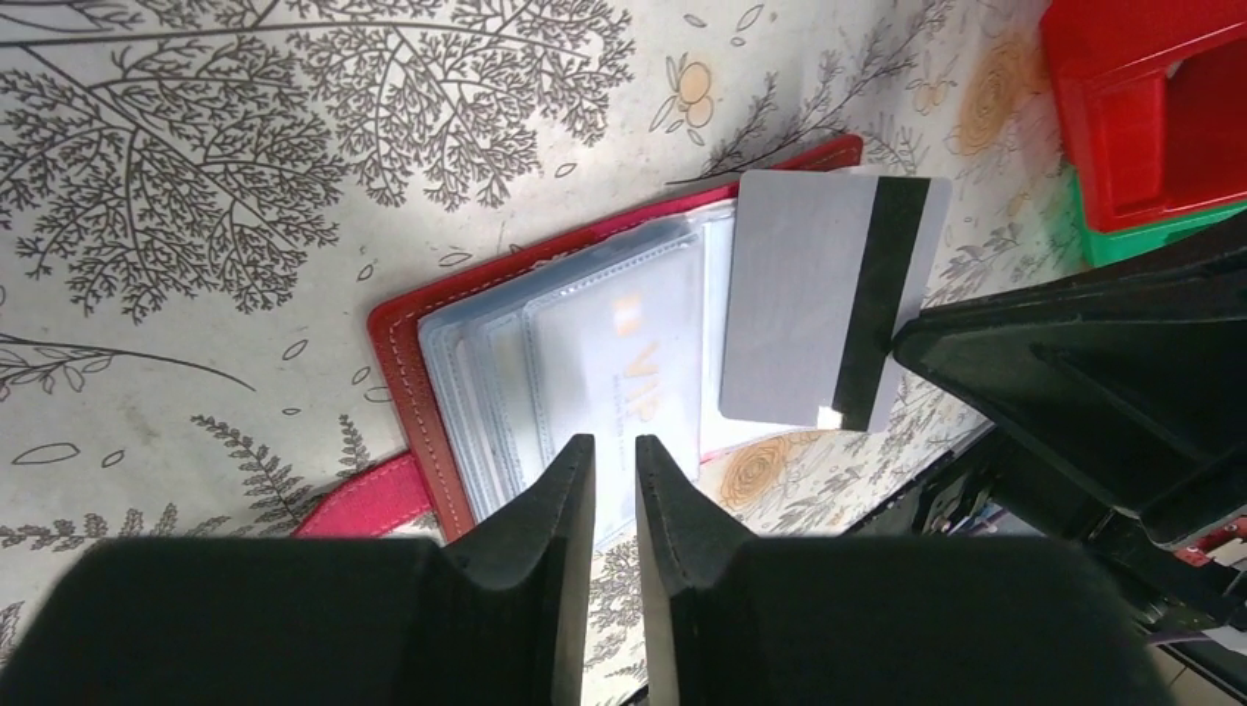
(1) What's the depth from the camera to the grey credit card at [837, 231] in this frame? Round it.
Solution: 17 cm
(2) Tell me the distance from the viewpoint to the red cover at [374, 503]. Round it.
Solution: 16 cm
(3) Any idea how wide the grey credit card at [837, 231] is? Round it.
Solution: 5 cm
